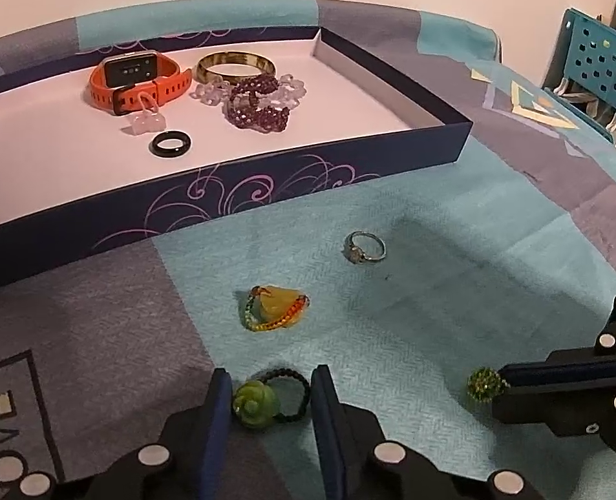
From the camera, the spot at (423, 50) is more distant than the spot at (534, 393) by 0.383 m.
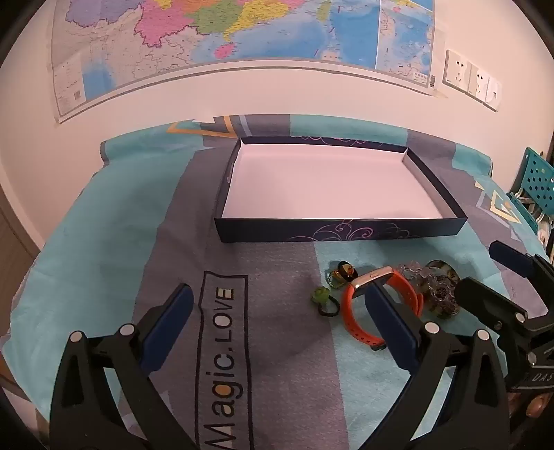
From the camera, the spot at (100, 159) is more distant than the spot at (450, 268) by 0.197 m.
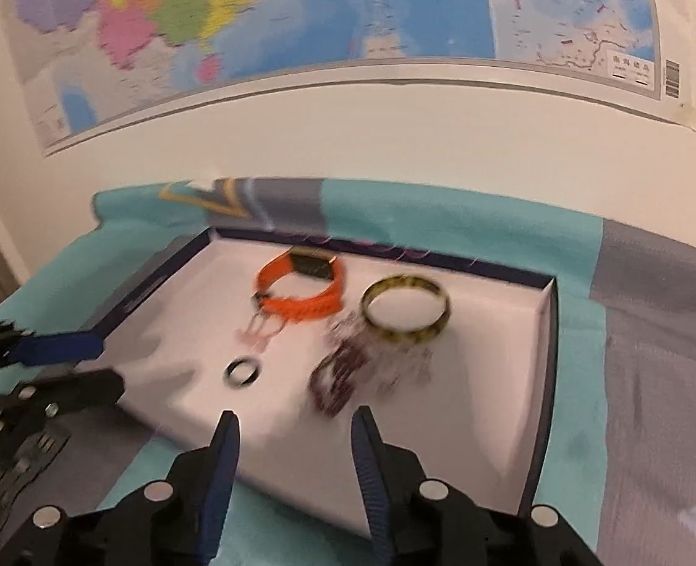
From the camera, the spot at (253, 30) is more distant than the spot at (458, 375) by 0.083 m.
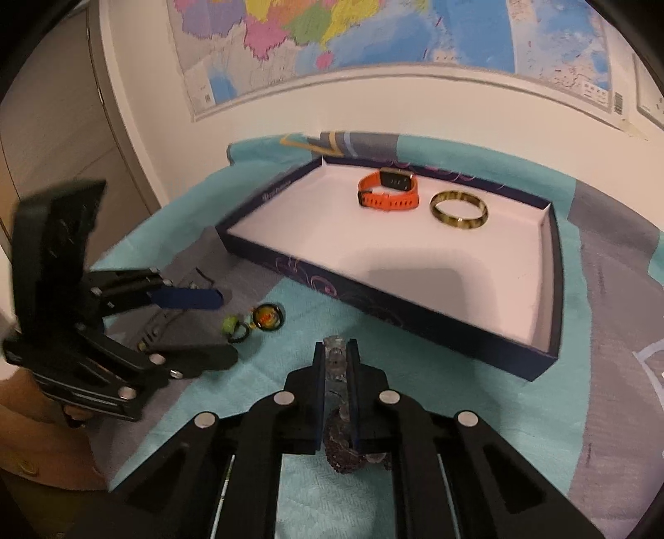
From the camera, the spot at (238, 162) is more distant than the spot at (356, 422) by 0.454 m.
